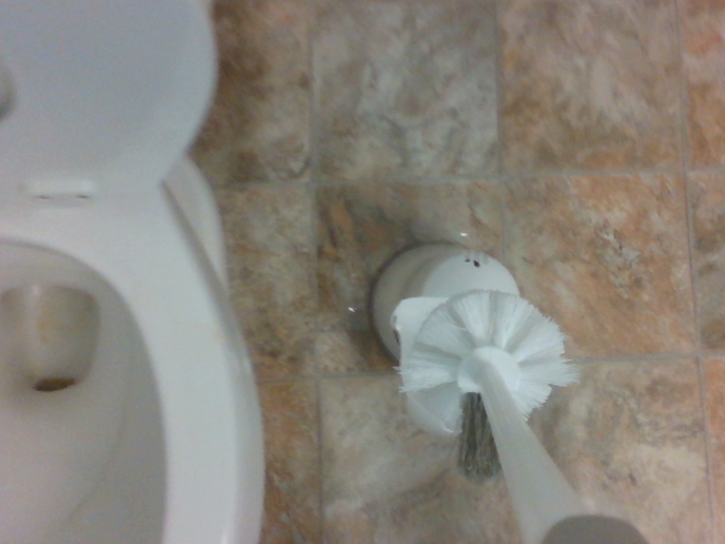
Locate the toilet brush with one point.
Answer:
[485,364]

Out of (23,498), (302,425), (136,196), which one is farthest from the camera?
(302,425)

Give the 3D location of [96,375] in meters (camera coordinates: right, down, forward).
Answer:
(-0.219, 0.085, 0.727)

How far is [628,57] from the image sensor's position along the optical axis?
2.947ft

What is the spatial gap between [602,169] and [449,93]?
6.94 inches

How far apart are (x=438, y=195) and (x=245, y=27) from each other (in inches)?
10.21

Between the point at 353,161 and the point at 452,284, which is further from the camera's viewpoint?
the point at 353,161

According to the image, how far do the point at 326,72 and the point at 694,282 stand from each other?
1.424ft

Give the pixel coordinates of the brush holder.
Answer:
(428, 294)

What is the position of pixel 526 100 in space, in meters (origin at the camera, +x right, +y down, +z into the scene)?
(0.170, -0.177, 0.891)

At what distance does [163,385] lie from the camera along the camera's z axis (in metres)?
0.511

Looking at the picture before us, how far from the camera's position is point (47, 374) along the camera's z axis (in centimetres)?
76.8

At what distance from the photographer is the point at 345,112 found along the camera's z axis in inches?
34.77

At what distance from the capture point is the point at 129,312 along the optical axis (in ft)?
1.714

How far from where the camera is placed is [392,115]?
2.905 ft

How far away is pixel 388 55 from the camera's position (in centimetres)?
88.8

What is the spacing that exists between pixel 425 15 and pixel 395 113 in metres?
0.108

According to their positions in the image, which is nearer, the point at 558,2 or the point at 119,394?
the point at 119,394

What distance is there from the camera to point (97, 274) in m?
0.523
